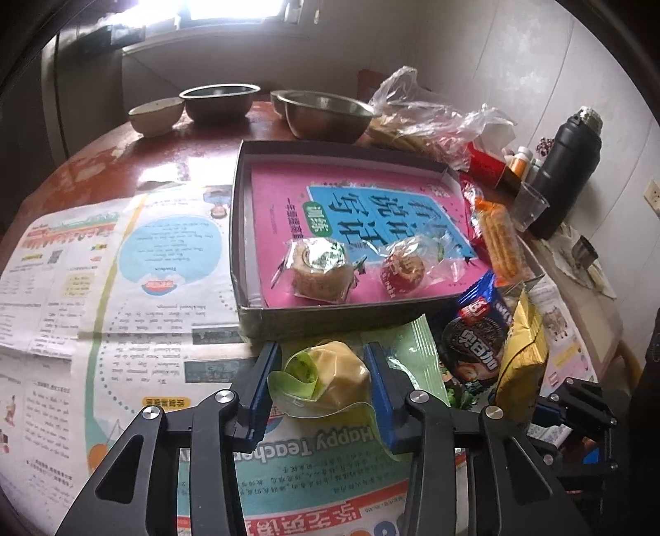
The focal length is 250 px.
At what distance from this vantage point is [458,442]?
0.061 m

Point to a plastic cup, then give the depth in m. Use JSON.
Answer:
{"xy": [528, 206], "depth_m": 0.312}

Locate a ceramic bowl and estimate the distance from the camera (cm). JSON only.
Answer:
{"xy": [155, 116], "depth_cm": 28.8}

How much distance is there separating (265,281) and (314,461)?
113 millimetres

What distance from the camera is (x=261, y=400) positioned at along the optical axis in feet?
0.265

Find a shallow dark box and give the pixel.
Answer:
(248, 305)

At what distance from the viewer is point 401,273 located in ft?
0.534

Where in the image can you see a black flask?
(565,173)

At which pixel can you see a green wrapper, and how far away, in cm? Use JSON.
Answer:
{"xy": [420, 354], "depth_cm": 12.3}

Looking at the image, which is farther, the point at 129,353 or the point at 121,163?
the point at 121,163

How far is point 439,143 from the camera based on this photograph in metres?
0.371

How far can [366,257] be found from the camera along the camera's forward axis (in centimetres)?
19.9

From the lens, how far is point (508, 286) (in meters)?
0.171

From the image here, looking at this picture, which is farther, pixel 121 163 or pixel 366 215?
pixel 121 163

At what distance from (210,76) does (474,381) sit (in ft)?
4.555

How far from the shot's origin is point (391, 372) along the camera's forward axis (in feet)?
0.309

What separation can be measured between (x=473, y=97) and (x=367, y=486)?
1.286 meters

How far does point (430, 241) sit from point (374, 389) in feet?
0.389

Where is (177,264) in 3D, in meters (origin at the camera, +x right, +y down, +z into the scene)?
(-0.112, -0.014, 0.171)

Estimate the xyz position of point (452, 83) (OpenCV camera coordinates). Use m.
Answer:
(0.606, -0.944, 0.813)

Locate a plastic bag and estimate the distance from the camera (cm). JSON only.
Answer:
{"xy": [433, 120], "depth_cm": 32.8}

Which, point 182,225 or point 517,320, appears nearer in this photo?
point 517,320

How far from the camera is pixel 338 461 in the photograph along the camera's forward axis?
11.3cm
